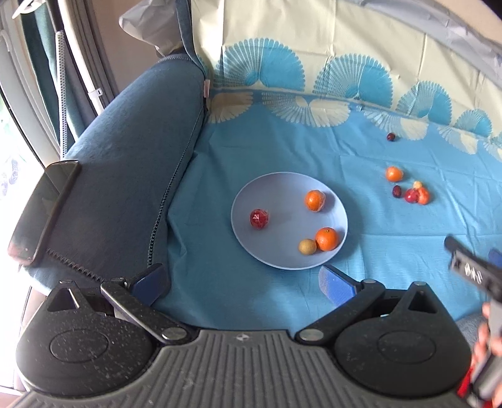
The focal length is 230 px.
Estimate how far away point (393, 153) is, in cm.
50.8
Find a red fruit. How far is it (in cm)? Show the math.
Position in the image: (259, 219)
Endpoints: (259, 209), (259, 229)
Size in the image = 229 - 209 = 20 px
True size ~ 3.3 cm
Distance = focal length * true size / size in the image = 230 * 3.3 / 20 = 38.0 cm
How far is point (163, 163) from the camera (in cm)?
39.3
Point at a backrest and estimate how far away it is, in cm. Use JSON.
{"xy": [314, 38], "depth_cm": 50.1}
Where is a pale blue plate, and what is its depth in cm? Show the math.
Position in the image: (276, 195)
Endpoints: (230, 221), (348, 221)
Size in the image = 348 - 230 = 118 px
True size ~ 20.0 cm
Distance = focal length * true size / size in the image = 230 * 20.0 / 118 = 39.0 cm
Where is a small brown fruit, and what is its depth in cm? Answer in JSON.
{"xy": [307, 246], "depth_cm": 34.8}
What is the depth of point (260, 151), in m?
0.518
